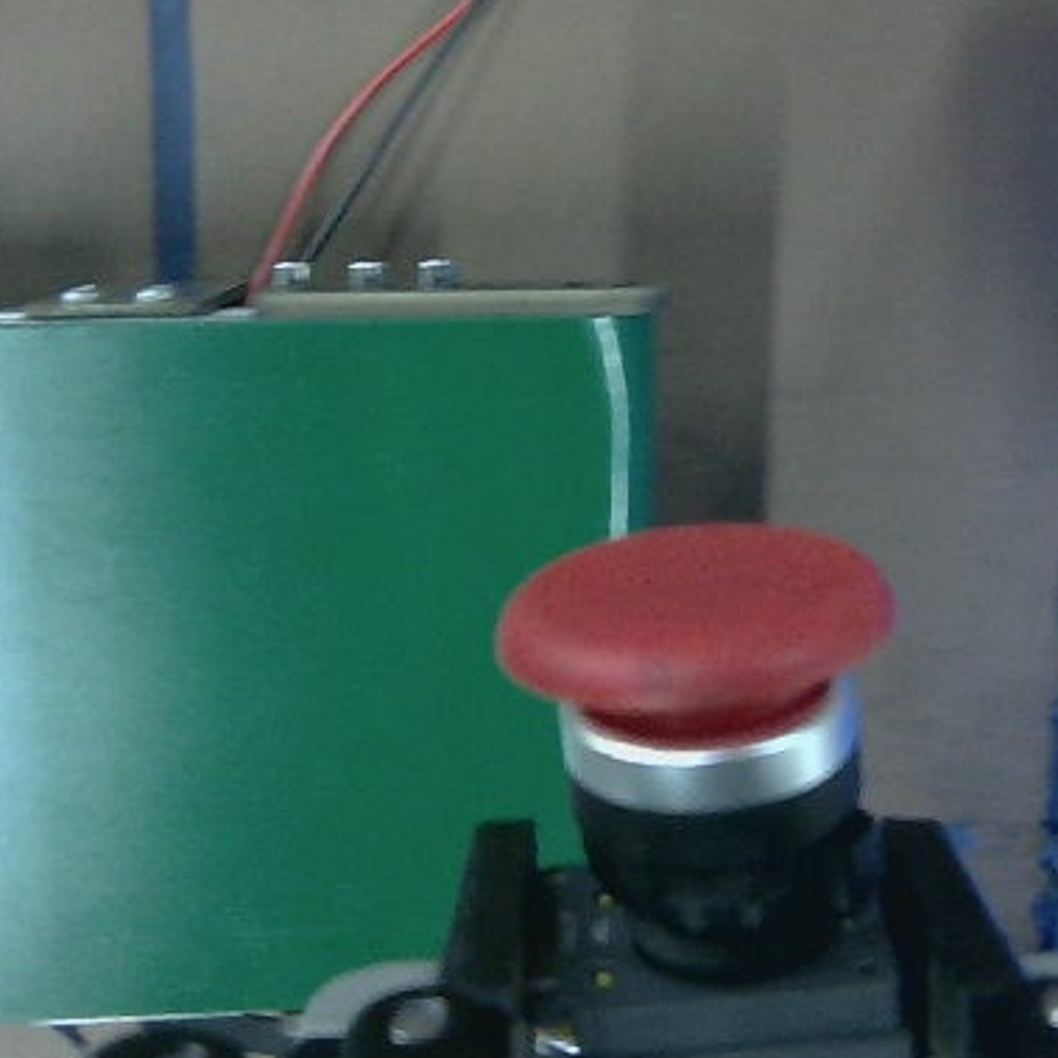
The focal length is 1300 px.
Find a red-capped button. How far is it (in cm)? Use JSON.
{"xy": [707, 632], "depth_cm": 13.6}
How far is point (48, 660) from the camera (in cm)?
26.6
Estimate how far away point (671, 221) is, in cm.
32.9
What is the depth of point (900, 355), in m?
0.340
